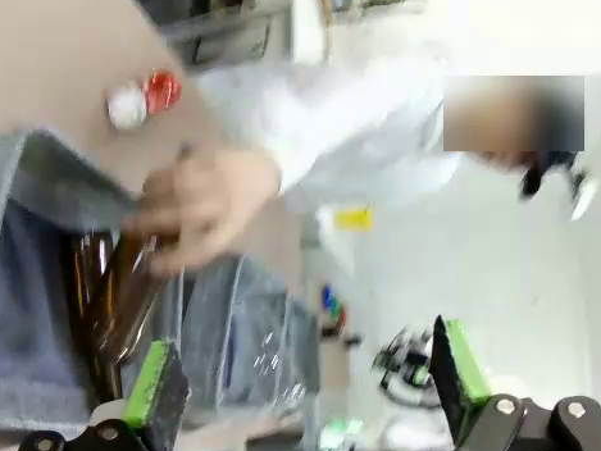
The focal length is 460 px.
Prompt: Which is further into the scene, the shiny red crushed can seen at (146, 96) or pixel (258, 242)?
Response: pixel (258, 242)

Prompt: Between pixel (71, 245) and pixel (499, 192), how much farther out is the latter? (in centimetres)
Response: 356.2 centimetres

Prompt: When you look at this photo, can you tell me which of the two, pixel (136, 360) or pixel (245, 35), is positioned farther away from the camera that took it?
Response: pixel (245, 35)

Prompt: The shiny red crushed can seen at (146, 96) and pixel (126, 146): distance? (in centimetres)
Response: 6.9 centimetres

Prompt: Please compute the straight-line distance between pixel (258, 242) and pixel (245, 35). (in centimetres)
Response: 198.9 centimetres

